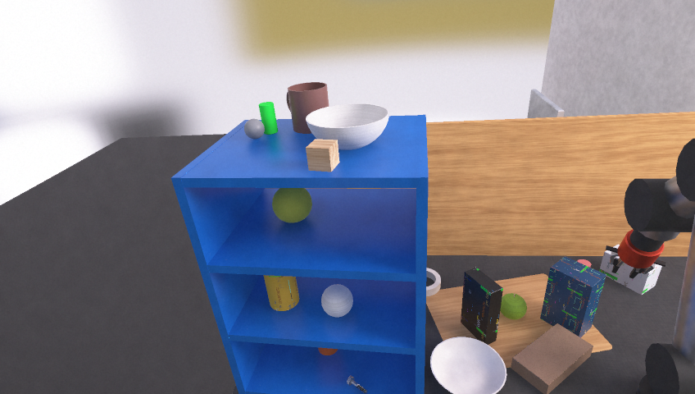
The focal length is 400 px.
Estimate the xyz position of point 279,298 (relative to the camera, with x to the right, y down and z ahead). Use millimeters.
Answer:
(-143, 214, 836)

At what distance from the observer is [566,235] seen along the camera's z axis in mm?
1465

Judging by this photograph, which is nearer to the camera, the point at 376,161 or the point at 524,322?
the point at 376,161

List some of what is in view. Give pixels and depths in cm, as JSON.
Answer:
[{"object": "box", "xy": [572, 295], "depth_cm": 93.5}, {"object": "ball", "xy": [254, 129], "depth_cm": 76.9}]

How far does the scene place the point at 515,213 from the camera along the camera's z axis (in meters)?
1.445

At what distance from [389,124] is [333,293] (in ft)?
1.192

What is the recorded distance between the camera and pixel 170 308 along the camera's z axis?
2.568 metres

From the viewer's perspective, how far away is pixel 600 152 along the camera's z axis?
130.5 cm

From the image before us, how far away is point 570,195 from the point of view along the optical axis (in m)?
1.389

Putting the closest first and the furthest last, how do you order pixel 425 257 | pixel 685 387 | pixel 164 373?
pixel 425 257
pixel 685 387
pixel 164 373

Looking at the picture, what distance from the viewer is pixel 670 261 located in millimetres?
1196

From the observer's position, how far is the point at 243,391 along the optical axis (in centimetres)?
89.7

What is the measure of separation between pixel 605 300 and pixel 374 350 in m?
0.720

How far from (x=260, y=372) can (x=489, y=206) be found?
963mm

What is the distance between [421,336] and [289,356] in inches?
15.48

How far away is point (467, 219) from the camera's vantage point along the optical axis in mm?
1480

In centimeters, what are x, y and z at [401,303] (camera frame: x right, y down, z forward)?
(11.6, 22.9, 85.4)

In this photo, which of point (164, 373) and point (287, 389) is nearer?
point (287, 389)
